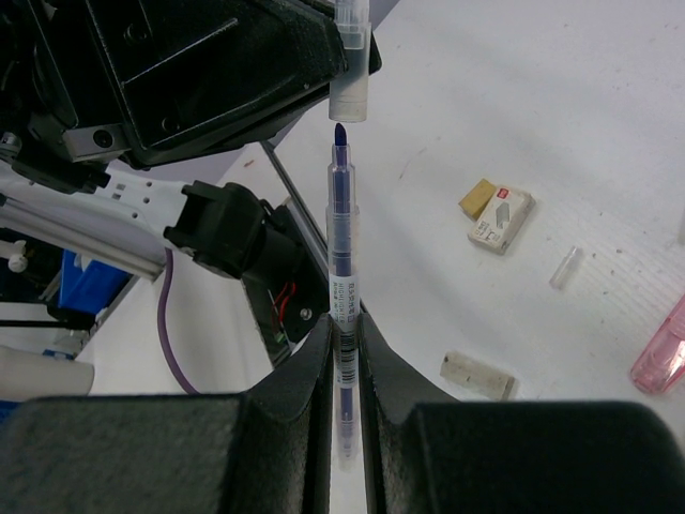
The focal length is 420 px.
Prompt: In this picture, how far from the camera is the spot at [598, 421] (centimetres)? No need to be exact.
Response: Looks like 3 cm.

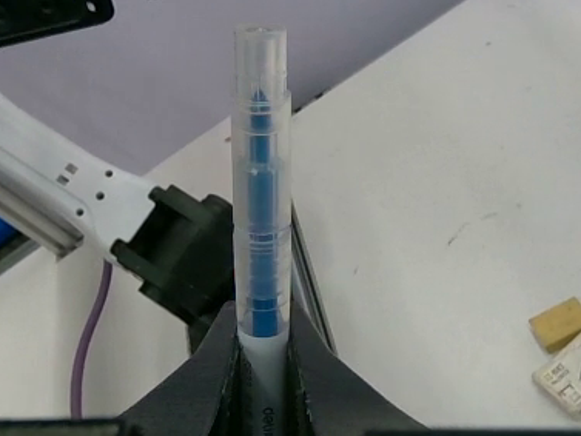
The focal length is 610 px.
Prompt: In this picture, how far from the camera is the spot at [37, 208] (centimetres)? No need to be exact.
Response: Looks like 73 cm.

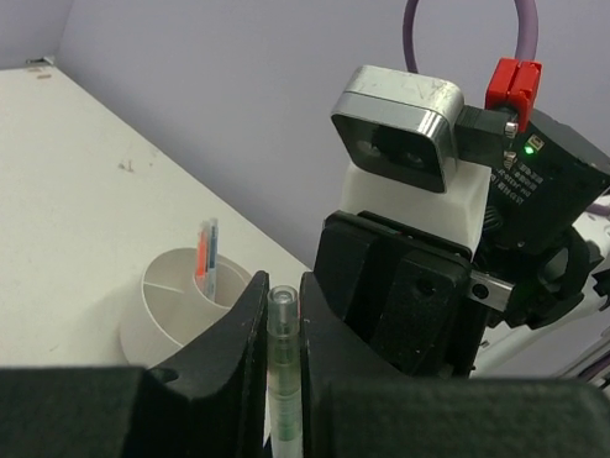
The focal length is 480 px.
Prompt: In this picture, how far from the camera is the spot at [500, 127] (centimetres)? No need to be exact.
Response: Looks like 15 cm.

